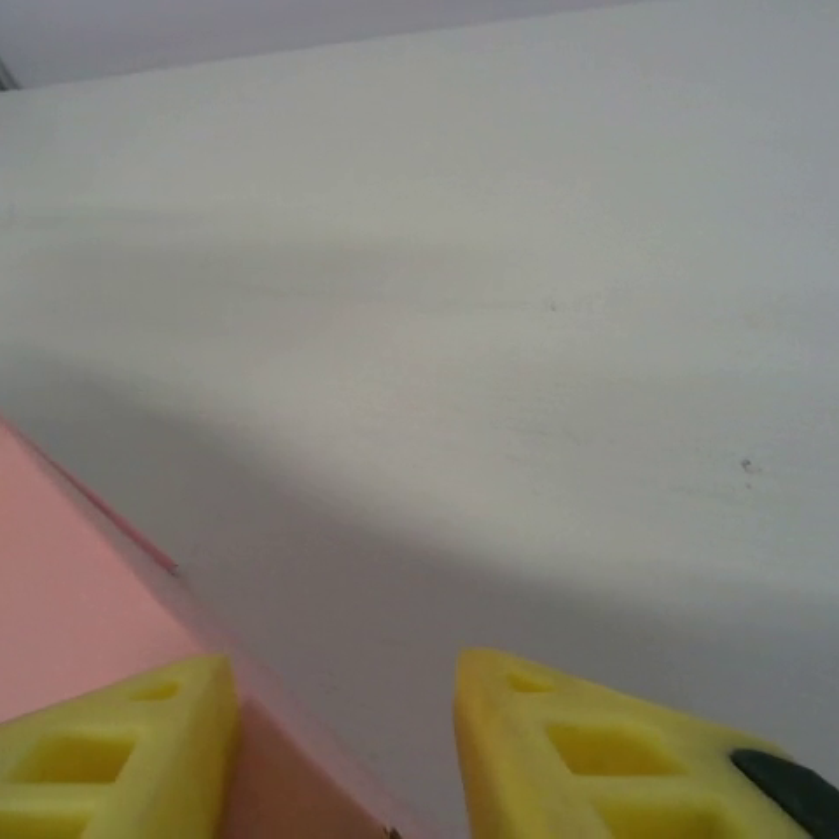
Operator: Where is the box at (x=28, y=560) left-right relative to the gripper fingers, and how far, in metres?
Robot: 0.060 metres left, roughly.
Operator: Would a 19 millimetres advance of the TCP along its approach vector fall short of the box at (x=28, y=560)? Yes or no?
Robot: Yes.
